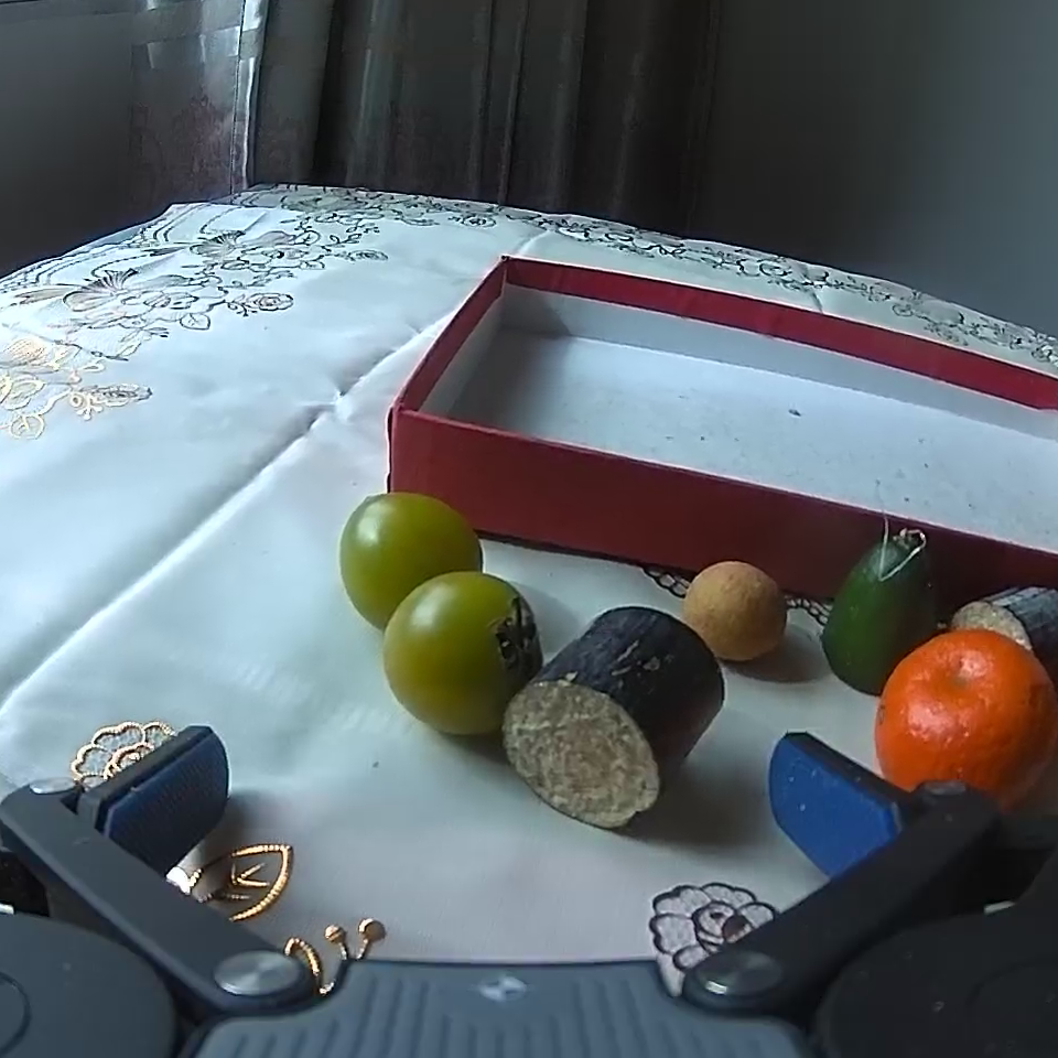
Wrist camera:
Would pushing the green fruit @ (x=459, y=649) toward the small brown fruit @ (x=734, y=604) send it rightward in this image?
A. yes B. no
A
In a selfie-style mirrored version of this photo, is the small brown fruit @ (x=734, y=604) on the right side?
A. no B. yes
A
